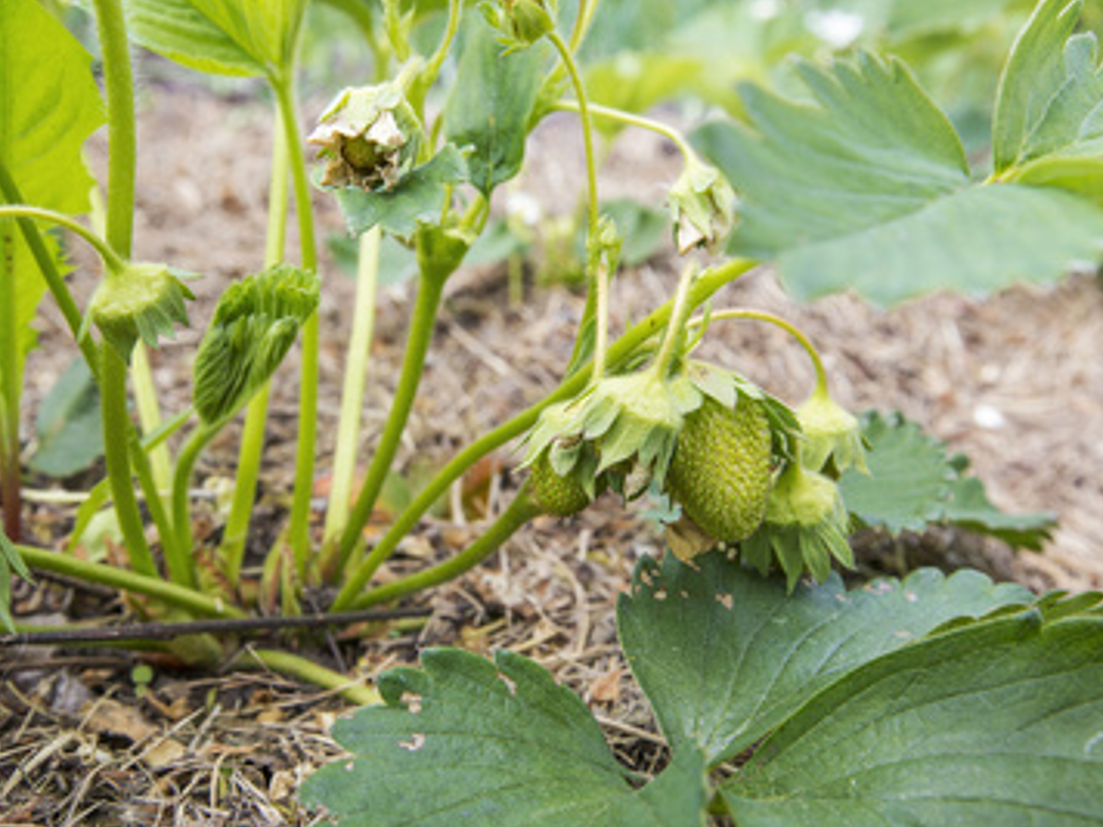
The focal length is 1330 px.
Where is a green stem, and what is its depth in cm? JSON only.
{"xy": [308, 345], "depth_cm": 24.3}
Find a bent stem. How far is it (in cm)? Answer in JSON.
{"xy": [522, 425], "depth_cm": 21.6}
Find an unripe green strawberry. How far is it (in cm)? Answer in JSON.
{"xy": [723, 469], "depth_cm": 19.3}
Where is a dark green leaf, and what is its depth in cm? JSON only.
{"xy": [769, 639], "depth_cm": 21.5}
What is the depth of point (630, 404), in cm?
18.8
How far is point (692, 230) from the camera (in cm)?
19.5
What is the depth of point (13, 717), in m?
0.228
